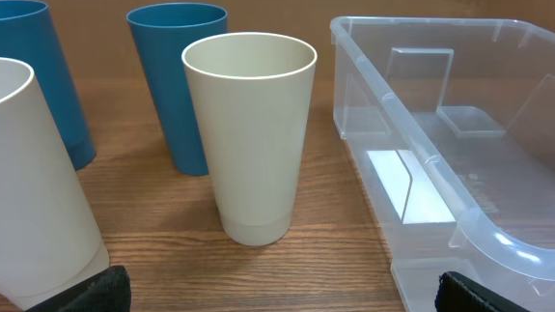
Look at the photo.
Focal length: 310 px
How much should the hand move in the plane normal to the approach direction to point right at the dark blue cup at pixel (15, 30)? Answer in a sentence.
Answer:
Aligning the claw with the dark blue cup at pixel (15, 30) in the end effector's frame takes 22.6 centimeters to the left and 6.3 centimeters up.
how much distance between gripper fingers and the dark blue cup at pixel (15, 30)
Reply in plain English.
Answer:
Straight-line range from the fingertips to the dark blue cup at pixel (15, 30): 31.7 centimeters.
